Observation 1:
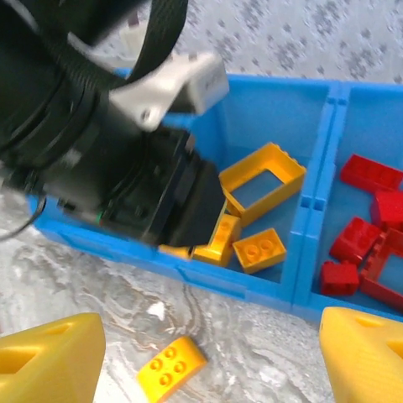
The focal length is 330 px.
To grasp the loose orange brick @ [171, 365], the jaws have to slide left.
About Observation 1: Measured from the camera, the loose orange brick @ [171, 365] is 29.9 cm away.
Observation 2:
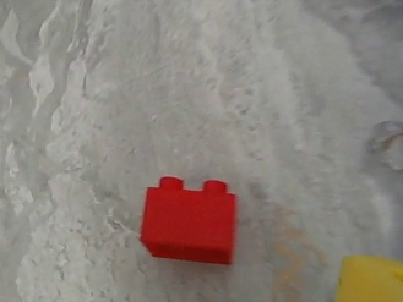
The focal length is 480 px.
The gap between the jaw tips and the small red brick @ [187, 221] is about 6.9 cm.
